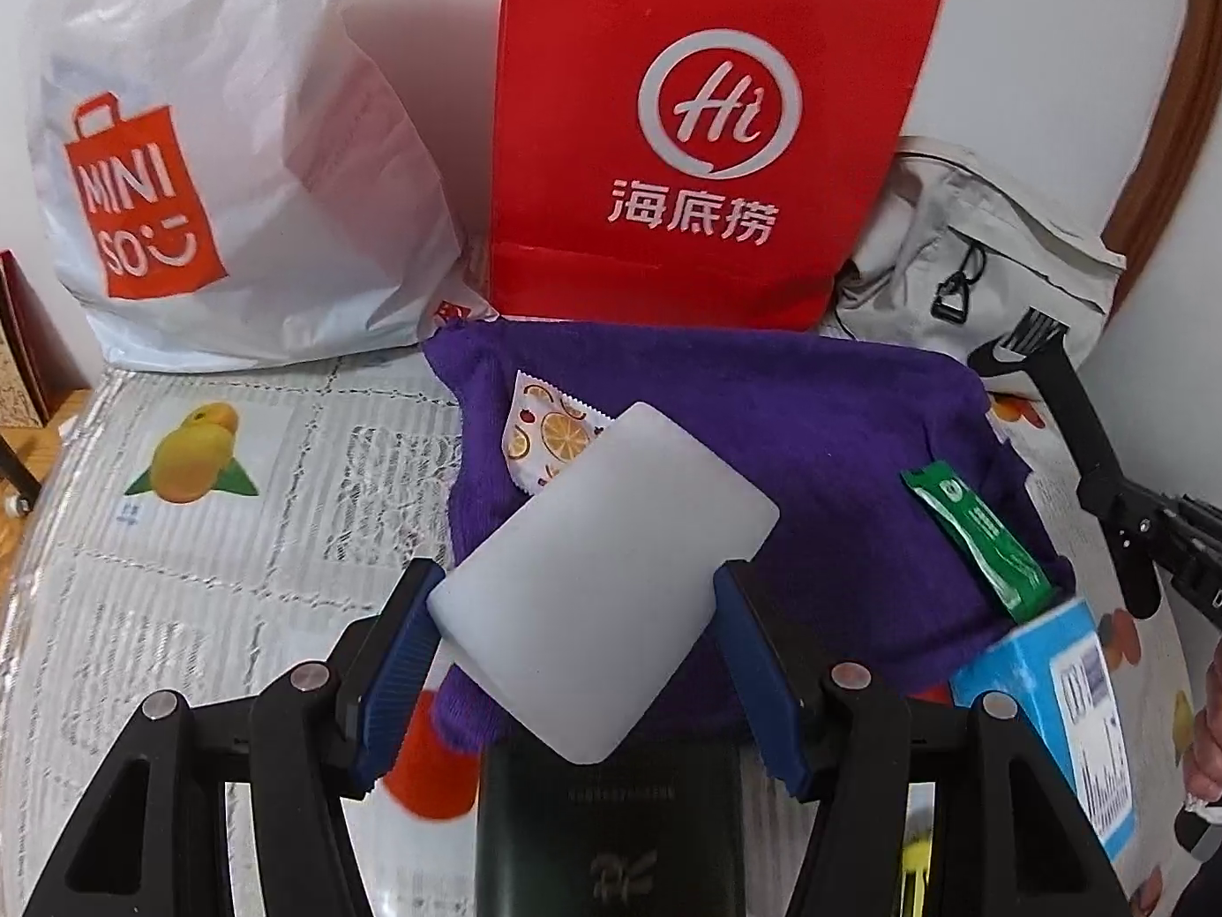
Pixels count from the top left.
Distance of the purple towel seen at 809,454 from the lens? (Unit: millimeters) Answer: 298 millimeters.
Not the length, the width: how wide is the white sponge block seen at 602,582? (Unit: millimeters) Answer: 51 millimeters.
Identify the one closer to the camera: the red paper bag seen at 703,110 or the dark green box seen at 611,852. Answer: The dark green box.
